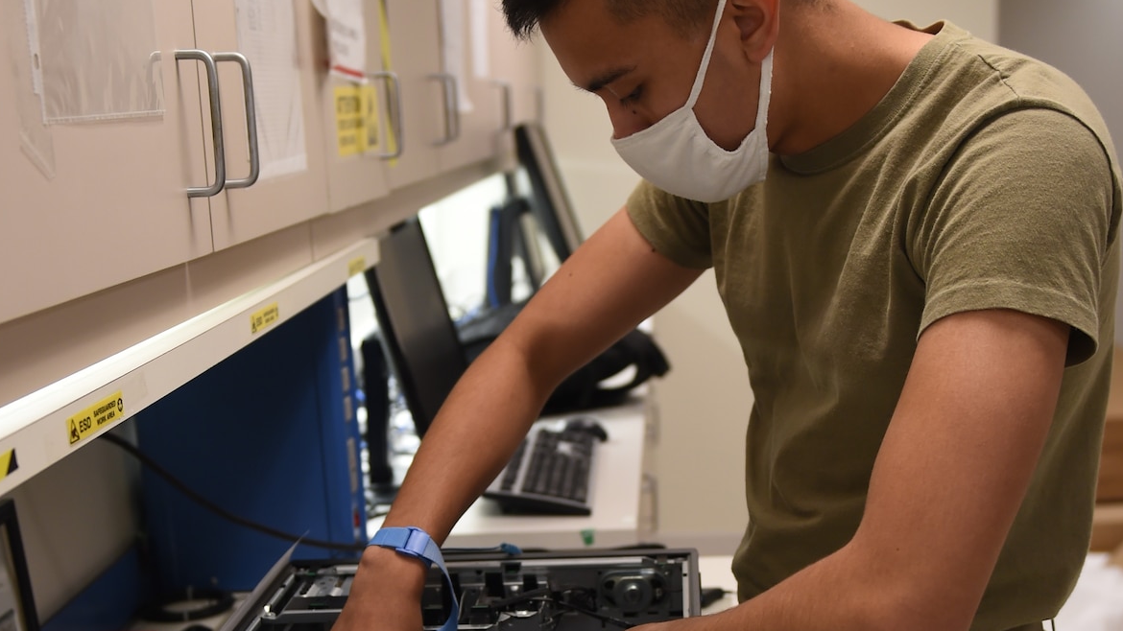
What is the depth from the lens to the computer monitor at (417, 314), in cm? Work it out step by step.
Edge pixels: (417, 217), (422, 437)
Actual size across the line of sight ≈ 32.8 cm
Apparent size = √((422 - 417)² + (437 - 217)²) = 220 px
Focal length ≈ 1340 px
Distance from the camera = focal length · actual size / apparent size = 1340 · 32.8 / 220 = 199.8 cm
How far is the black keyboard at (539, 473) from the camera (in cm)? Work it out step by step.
Edge pixels: (484, 496), (606, 434)
Actual size across the line of sight ≈ 22.1 cm
Apparent size = √((606 - 484)² + (496 - 434)²) = 137 px
Distance from the camera = focal length · actual size / apparent size = 1340 · 22.1 / 137 = 216.2 cm
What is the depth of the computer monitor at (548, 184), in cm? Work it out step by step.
Edge pixels: (521, 122), (569, 255)
Actual size across the line of sight ≈ 35.4 cm
Apparent size = √((569 - 521)² + (255 - 122)²) = 141 px
Distance from the camera = focal length · actual size / apparent size = 1340 · 35.4 / 141 = 336.4 cm
